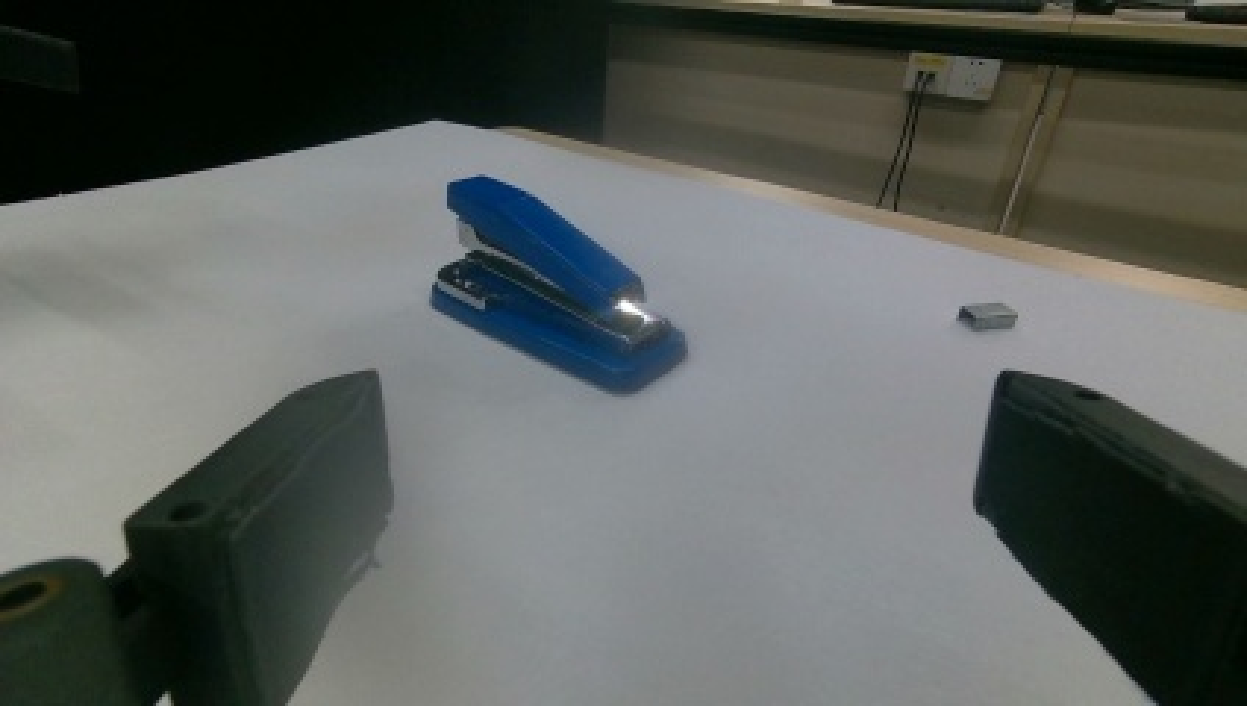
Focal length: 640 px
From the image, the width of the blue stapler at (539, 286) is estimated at 6 cm.
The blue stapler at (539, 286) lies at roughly 30 cm from the camera.
